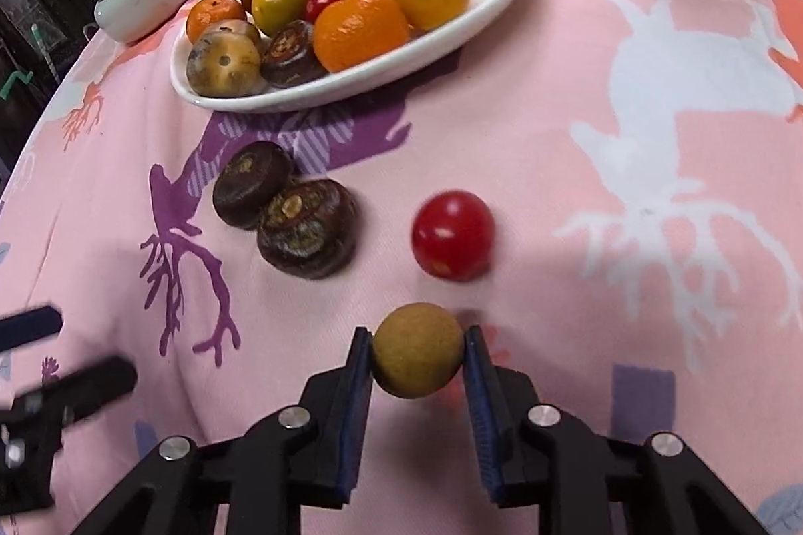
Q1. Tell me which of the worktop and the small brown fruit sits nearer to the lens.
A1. the small brown fruit

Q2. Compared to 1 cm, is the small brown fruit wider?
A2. yes

